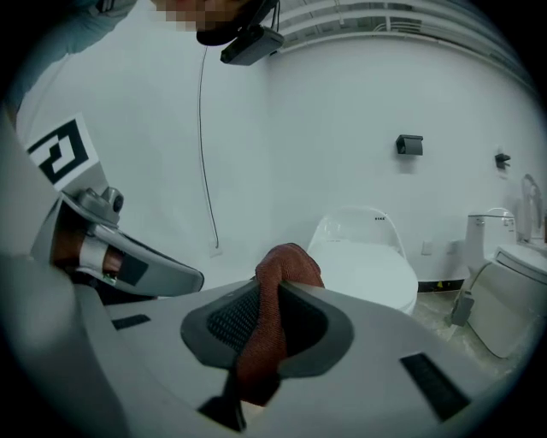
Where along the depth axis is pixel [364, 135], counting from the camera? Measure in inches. Depth: 28.5 in.
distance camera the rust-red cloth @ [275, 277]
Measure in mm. Somewhere near 104 mm.
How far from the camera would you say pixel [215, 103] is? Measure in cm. I'd say 55.0 cm.
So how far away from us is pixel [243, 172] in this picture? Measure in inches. Close to 32.4 in.
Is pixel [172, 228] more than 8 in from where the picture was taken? yes
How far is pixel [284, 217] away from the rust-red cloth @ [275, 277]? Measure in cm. ~104.4 cm
